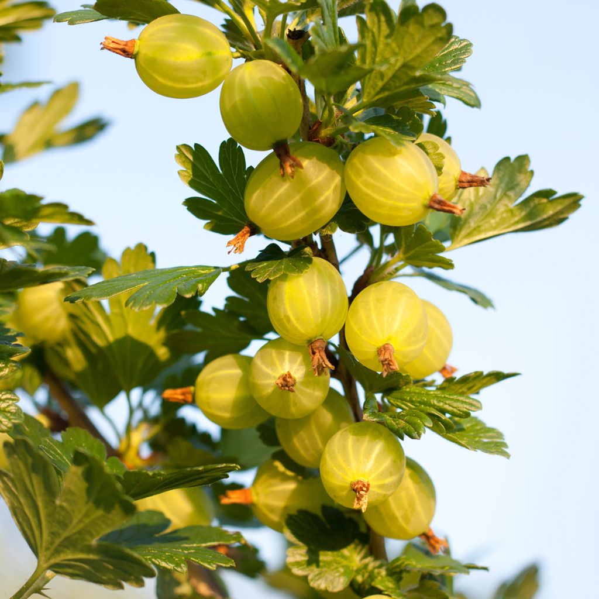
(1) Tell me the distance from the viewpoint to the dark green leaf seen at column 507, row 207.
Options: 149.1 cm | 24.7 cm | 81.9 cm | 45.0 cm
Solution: 24.7 cm
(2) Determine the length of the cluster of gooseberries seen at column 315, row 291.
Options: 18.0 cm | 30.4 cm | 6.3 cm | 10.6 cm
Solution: 10.6 cm
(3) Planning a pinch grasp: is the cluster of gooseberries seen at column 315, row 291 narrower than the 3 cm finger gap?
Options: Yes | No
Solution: No
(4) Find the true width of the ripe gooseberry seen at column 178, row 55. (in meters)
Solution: 0.016 m
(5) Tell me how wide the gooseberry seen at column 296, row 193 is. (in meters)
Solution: 0.017 m
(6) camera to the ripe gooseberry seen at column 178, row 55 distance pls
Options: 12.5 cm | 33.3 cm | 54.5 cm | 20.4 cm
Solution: 20.4 cm
